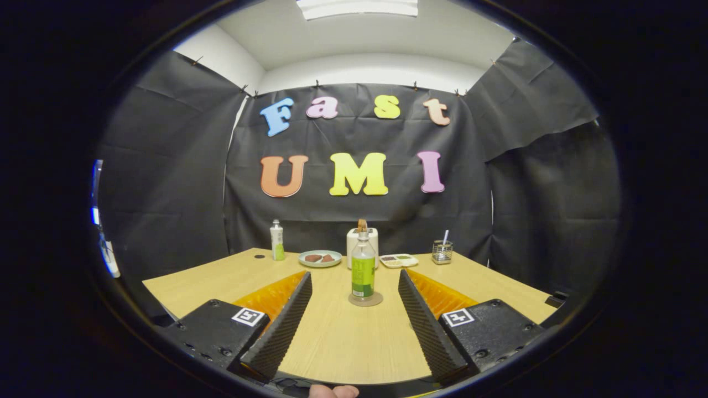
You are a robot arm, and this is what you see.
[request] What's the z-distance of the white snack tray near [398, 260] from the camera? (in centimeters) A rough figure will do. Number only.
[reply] 72
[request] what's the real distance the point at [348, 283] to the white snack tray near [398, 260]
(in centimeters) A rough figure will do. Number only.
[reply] 28
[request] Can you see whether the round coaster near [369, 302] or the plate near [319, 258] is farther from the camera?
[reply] plate
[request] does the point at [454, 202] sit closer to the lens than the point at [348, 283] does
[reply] no
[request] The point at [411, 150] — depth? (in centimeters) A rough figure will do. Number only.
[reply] 103
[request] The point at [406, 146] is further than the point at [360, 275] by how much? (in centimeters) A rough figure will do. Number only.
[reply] 63
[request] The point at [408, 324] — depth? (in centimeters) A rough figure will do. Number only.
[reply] 28
